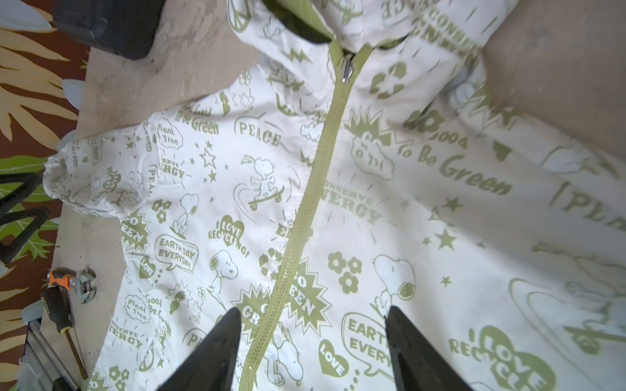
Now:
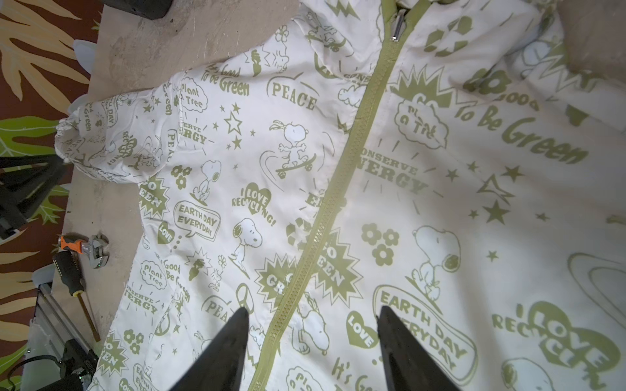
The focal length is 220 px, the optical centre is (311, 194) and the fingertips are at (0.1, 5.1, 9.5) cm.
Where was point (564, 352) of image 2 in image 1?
[511, 376]
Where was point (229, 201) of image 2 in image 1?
[206, 234]
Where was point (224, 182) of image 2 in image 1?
[201, 215]
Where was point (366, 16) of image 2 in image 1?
[318, 61]
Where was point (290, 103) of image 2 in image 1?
[256, 140]
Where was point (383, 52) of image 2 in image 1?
[336, 92]
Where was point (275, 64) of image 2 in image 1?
[242, 104]
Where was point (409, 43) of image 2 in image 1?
[357, 84]
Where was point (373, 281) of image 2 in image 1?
[341, 308]
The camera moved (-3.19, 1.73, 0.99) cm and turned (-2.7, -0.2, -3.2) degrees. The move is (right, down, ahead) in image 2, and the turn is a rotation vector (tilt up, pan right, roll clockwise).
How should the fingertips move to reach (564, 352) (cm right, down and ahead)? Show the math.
Match in image 1: (511, 376)
Lens distortion: small
Without the rotation = (511, 376) rotated by (2.7, 0.2, 3.2) degrees = (495, 370)
Shift in x = 495 - 564 = -69 px
Pixels from centre = 495 - 311 = 184 px
Depth = (focal length × move right - pixels from centre × move ahead) / shift = (220 × (-3.19) - 184 × 0.99) / (-69) = (-701.8 - 182.16) / (-69) = -883.96 / (-69) = 12.8 cm
Right of the camera ≈ 14.8 cm
Down from the camera ≈ 8.6 cm
From the fingertips = (right, down, depth) - fingertips = (14.8, 8.6, 12.8) - (0.1, 5.1, 9.5) = (14.7, 3.5, 3.3) cm
Would closing now pinch that exact spot? no
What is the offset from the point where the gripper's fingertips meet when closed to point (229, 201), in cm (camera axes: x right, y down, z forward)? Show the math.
Match in image 1: (206, 234)
Lens distortion: small
Without the rotation = (206, 234) rotated by (2.7, 0.2, 3.2) degrees = (206, 217)
Shift in x = 206 - 229 = -23 px
Pixels from centre = 206 - 311 = -105 px
Depth = (focal length × move right - pixels from centre × move ahead) / shift = (220 × (-3.19) - (-105) × 0.99) / (-23) = (-701.8 - (-103.95)) / (-23) = -597.85 / (-23) = 26.0 cm
Right of the camera = (x - centre x) × depth / focal length = (229 - 311) × 26.0 / 220 = -9.7 cm
Down from the camera = (y - centre y) × depth / focal length = (201 - 194) × 26.0 / 220 = 0.8 cm
From the fingertips = (right, down, depth) - fingertips = (-9.7, 0.8, 26.0) - (0.1, 5.1, 9.5) = (-9.8, -4.3, 16.5) cm
Would closing now pinch that exact spot? no
